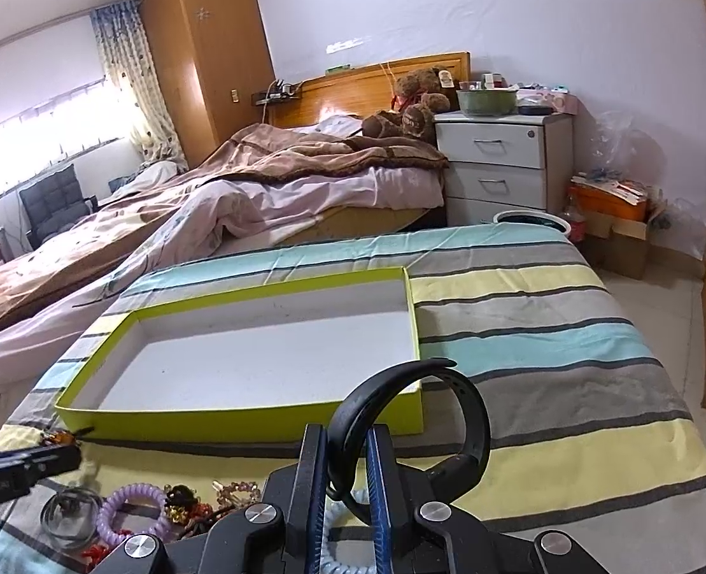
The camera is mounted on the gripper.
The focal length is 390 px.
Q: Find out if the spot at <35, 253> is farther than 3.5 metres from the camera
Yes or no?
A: No
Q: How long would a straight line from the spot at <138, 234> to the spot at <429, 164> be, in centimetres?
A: 95.5 centimetres
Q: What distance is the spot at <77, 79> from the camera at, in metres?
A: 2.097 metres
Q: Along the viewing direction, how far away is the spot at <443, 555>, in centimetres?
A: 6.0 centimetres
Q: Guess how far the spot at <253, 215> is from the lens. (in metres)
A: 0.982 metres
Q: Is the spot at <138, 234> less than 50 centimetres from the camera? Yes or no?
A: No
